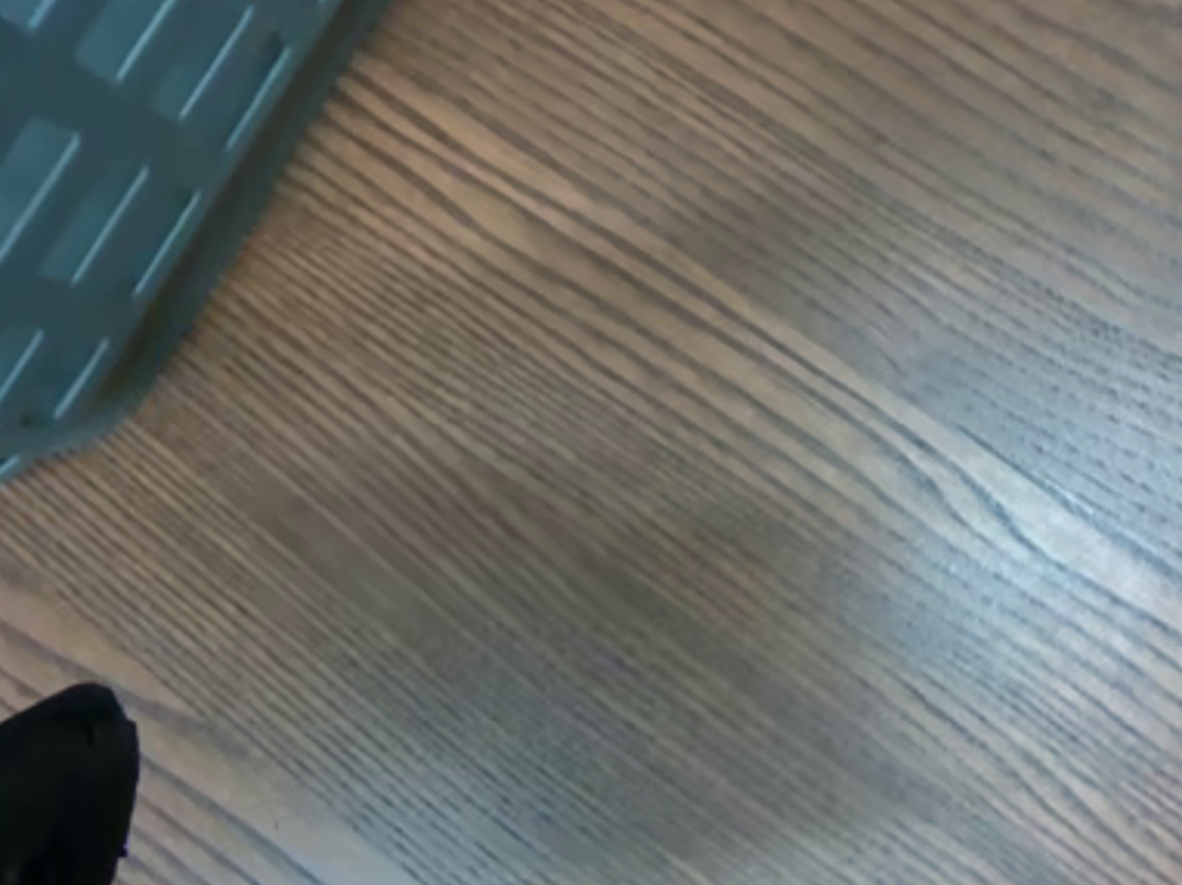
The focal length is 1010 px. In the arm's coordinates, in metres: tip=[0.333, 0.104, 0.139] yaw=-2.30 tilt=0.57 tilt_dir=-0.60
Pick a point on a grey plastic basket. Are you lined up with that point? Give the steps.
Grey plastic basket: at (13, 29)
Going straight down, the gripper lands at: (702, 596)
Gap right in the image ~ -0.092 m
Gap up in the image ~ 0.088 m
Image right, in the arm's axes = (cos(yaw), sin(yaw)) = (cos(-2.30), sin(-2.30)) = (-0.666, -0.746)
Image up, in the arm's axes = (-sin(yaw), cos(yaw)) = (0.746, -0.666)
Move = gap right * image right + gap up * image up = -0.092 * (-0.666, -0.746) + 0.088 * (0.746, -0.666) = (0.127, 0.010) m
Target = tip + move = (0.333, 0.104) + (0.127, 0.010) = (0.460, 0.114) m
Distance to move = sqrt(0.127**2 + 0.010**2) = 0.127 m
Lined up (within 0.02 m)? 0.127 >= 0.02, so no
